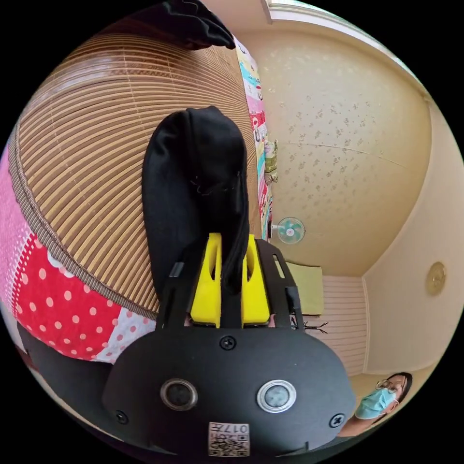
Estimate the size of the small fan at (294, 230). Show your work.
Real span ≈ 40.8 cm
Edges: (277, 230), (305, 230)
Apparent span = 305 - 277 = 28 px
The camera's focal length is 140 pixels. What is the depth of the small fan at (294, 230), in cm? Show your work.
Distance from the camera = focal length * real span / apparent span = 140 * 40.8 / 28 = 204.0 cm
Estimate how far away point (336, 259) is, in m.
2.453
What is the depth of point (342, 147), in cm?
110.7
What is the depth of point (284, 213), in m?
2.075
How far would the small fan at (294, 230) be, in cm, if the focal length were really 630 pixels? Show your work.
Distance from the camera = focal length * real span / apparent span = 630 * 40.8 / 28 = 918.0 cm
